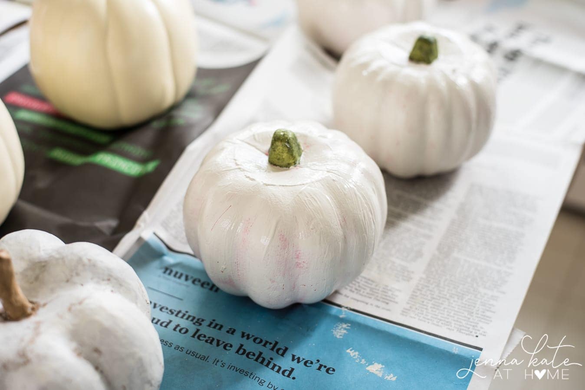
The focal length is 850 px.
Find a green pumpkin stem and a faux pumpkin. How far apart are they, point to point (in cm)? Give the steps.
Green pumpkin stem: pixel (284, 149), depth ≈ 53.1 cm
Faux pumpkin: pixel (285, 212), depth ≈ 51.2 cm
Offset across the image ≈ 3.9 cm
Depth offset = 53.1 − 51.2 = 1.9 cm
Total distance = √(offset across the image² + depth offset²) = √(3.9² + 1.9²) = 4.3 cm
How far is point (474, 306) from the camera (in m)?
0.567
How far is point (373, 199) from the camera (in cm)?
54.1
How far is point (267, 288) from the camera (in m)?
0.527
